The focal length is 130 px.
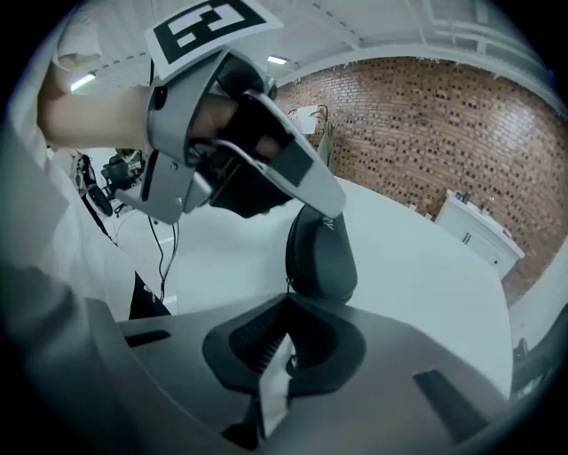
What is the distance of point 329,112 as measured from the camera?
76.61 inches

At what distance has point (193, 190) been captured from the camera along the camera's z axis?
0.369ft

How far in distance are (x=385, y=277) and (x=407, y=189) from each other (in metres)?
2.000

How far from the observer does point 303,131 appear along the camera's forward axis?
2068mm

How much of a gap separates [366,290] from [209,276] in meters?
0.215

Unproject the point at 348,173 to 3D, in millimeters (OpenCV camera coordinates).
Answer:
(1079, -930, 2117)

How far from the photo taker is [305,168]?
4.52 inches

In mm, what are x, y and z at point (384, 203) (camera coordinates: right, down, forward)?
(313, -75, 367)

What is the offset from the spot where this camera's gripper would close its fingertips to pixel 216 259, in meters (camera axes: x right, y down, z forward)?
(-0.101, -0.004, 0.088)

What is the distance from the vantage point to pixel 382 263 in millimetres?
186

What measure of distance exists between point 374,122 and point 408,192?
1113 mm

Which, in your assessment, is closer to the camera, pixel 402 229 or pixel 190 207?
pixel 190 207

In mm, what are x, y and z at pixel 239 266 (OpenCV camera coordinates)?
(-67, 55, 184)

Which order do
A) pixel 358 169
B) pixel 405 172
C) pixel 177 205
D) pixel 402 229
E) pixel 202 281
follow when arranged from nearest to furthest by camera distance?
pixel 177 205 < pixel 202 281 < pixel 402 229 < pixel 405 172 < pixel 358 169

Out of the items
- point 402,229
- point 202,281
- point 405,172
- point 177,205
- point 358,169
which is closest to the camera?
point 177,205

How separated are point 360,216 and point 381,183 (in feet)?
6.398

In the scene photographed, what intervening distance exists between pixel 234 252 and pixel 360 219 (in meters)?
0.281

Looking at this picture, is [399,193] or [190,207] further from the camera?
[399,193]

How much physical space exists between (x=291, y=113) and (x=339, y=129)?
3.253ft

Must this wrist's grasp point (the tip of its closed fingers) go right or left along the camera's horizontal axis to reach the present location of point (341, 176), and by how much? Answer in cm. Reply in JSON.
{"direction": "right", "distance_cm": 100.9}

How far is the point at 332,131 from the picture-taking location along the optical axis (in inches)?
70.11

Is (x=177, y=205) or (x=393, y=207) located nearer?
(x=177, y=205)

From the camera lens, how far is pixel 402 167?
53.67 inches

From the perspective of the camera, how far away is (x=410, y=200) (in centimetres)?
139.5

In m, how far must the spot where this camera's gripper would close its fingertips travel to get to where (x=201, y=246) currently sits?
0.184

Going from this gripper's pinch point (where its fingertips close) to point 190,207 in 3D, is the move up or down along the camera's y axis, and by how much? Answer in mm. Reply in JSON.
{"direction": "up", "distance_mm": 73}

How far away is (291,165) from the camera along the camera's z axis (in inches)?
4.47
